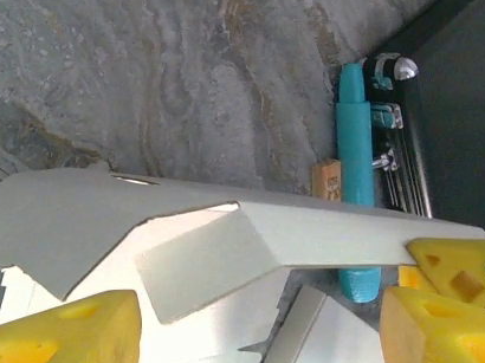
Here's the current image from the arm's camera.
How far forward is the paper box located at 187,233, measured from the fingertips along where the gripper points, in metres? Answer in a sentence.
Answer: Projected onto the approach axis, the distance from the fingertips to the paper box located at 187,233 comes to 0.044 metres.
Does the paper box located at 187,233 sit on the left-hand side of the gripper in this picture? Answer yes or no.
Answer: Yes
